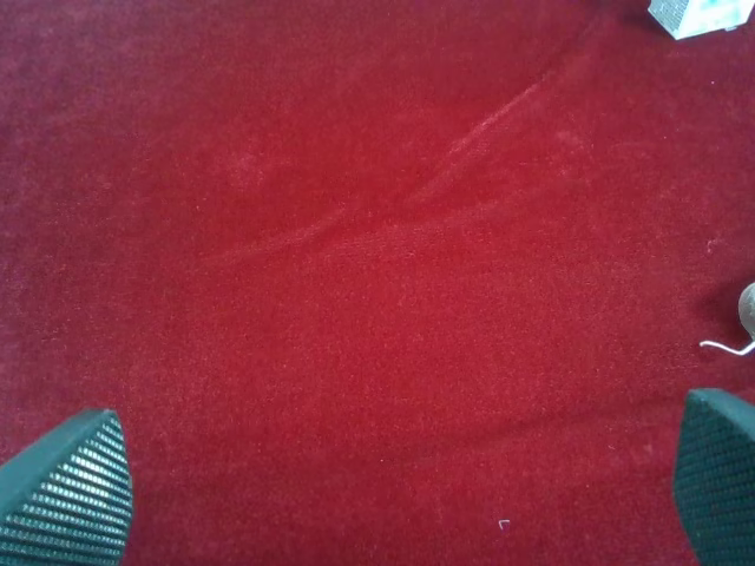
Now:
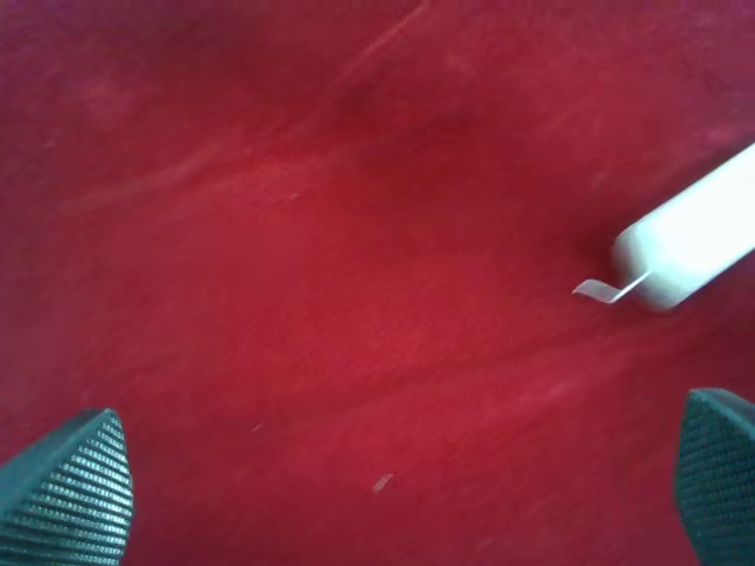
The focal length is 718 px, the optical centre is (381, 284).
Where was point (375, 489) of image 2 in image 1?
[496, 529]
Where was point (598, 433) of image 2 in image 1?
hidden
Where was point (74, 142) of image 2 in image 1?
[219, 205]
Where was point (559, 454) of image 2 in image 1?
hidden
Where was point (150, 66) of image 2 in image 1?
[286, 143]
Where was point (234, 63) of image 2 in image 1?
[359, 139]
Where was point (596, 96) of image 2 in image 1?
[706, 166]
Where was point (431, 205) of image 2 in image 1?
[545, 263]
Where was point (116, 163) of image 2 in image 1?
[254, 223]
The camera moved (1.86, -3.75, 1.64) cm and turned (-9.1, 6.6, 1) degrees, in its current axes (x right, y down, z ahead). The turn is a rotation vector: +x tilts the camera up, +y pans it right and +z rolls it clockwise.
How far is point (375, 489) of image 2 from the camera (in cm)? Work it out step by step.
In image 1: (496, 529)
Lens distortion: small
With the camera's turn undone = (496, 529) rotated by (9.1, -6.6, -1) degrees = (412, 404)
Shift in y = 404 - 489 = -85 px
Pixels from centre = 404 - 284 = 120 px
Depth = (focal length × move down - pixels from centre × move ahead) / shift = (718 × (-3.75) - 120 × 1.64) / (-85) = (-2692.5 - 196.8) / (-85) = -2889.3 / (-85) = 34.0 cm
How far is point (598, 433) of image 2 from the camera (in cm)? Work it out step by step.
In image 1: hidden, so can't triangulate
Depth by eye ≈ 37.2 cm
